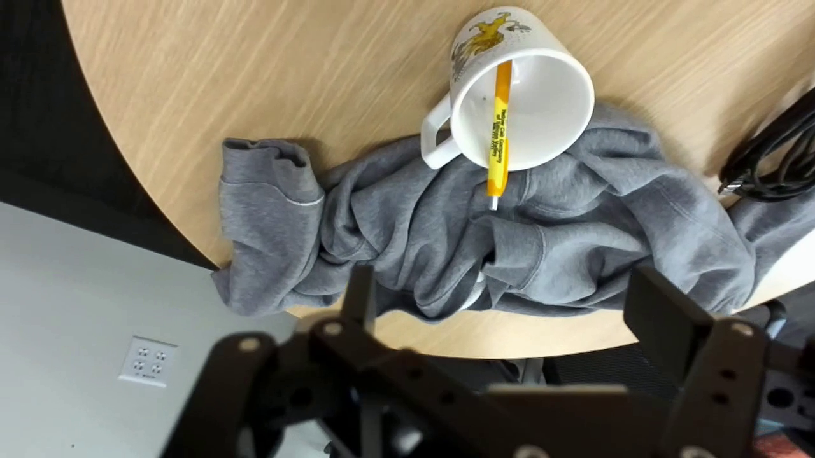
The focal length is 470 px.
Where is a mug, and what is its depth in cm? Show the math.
Position in the image: (551, 105)
Endpoints: (433, 169), (559, 43)
Span in the image = √((559 − 433)² + (169 − 43)²) = 178 px
True span ≈ 11.6 cm
Depth = focal length × true span ÷ span in the image = 470 × 11.6 ÷ 178 = 30.6 cm
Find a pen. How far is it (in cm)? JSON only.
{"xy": [498, 134], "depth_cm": 31.3}
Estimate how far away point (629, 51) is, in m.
0.37
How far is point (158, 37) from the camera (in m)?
0.34
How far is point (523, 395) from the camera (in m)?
0.10
